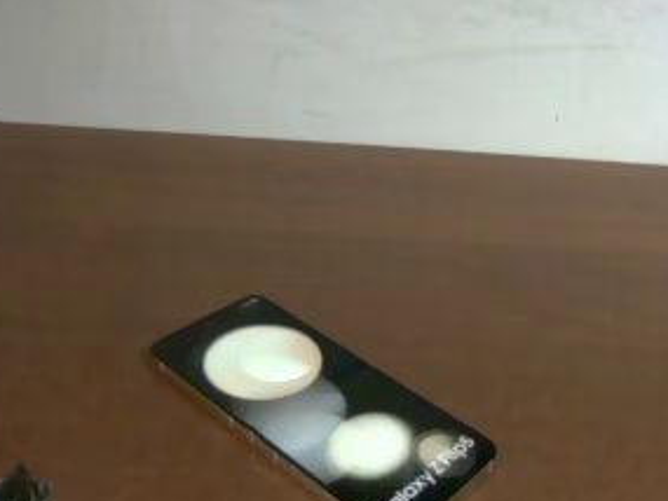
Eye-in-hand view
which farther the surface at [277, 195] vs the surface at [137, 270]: The surface at [277, 195].
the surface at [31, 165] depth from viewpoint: 0.587 m.
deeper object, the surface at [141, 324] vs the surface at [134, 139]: The surface at [134, 139].
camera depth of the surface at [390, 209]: 0.538 m.
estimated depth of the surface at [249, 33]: 0.596 m.
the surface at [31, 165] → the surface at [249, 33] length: 0.188 m.
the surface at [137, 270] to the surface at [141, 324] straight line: 0.055 m.
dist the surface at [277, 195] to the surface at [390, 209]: 0.081 m.
